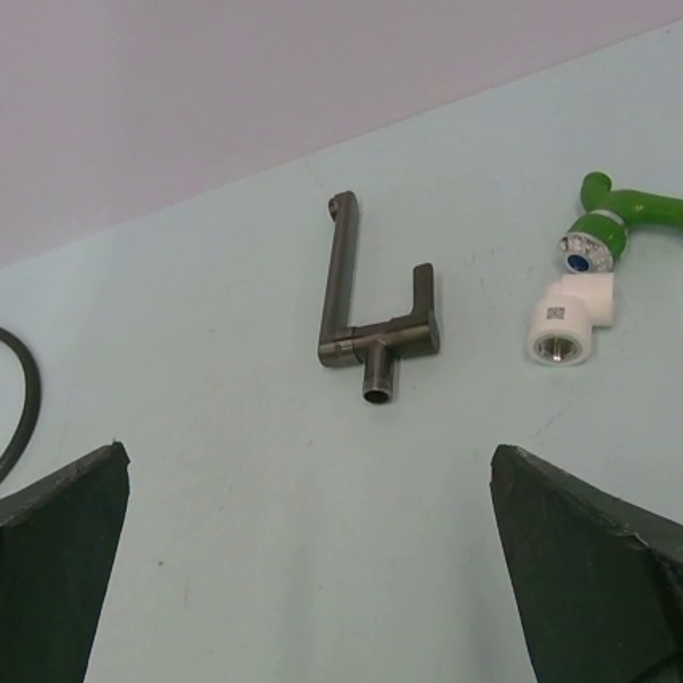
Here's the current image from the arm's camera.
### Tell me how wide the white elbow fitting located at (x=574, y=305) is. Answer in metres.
0.050 metres or so.

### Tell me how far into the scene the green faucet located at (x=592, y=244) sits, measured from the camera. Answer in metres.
Close to 0.405 metres.

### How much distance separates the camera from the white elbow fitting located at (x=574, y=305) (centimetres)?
It's about 37.9 centimetres away.

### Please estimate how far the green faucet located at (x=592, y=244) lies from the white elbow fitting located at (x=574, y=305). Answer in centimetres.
5.6 centimetres

